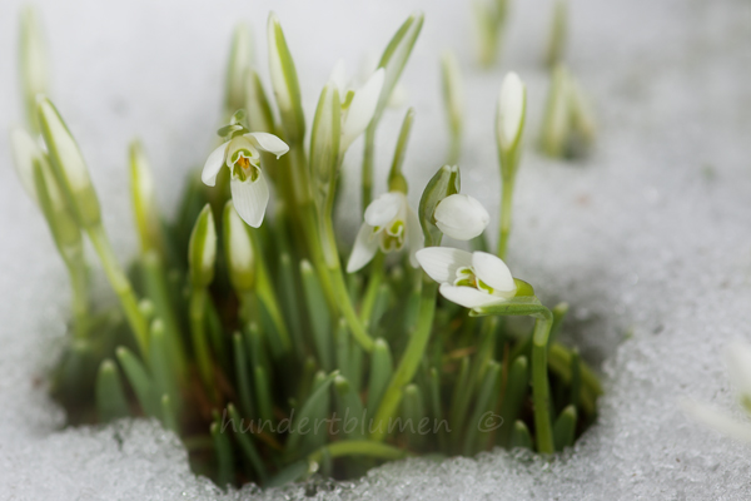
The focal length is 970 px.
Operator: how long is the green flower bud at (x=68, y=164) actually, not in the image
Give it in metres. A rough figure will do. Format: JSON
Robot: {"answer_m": 0.03}
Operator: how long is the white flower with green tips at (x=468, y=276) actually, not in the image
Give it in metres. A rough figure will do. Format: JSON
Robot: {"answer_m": 0.02}
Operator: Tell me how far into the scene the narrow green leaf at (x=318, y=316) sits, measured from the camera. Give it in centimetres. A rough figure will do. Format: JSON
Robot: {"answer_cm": 25}
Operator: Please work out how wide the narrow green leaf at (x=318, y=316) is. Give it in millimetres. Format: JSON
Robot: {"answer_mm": 5}
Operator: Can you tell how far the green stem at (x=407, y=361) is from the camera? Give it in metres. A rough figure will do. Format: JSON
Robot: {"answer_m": 0.23}
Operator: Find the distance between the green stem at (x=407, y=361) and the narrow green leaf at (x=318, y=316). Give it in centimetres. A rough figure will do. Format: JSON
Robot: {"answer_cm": 3}
